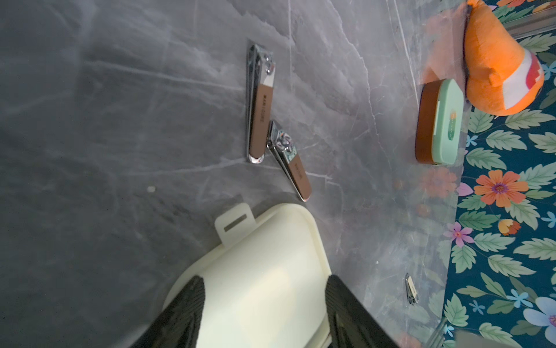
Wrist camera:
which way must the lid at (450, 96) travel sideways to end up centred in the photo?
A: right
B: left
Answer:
B: left
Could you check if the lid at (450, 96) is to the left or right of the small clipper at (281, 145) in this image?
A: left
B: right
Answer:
B: right
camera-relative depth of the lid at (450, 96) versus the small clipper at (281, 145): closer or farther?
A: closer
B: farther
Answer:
B: farther
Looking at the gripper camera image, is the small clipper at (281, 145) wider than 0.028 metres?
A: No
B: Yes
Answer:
A: No
